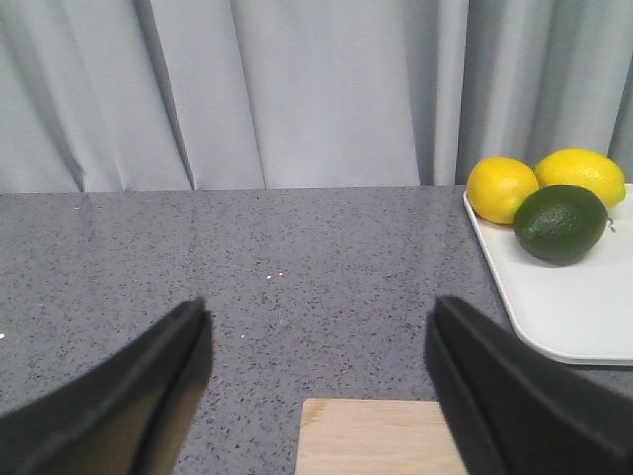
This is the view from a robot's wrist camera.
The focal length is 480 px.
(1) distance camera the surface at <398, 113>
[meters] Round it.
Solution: about 0.55 m
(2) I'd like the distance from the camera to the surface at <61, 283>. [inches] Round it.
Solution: about 18 in
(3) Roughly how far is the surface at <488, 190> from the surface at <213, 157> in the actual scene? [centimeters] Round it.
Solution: about 31 cm
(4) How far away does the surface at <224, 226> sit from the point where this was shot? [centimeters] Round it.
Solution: about 53 cm
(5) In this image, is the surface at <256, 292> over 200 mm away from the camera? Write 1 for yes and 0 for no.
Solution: 1
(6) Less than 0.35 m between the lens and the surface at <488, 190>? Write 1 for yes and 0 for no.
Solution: 0
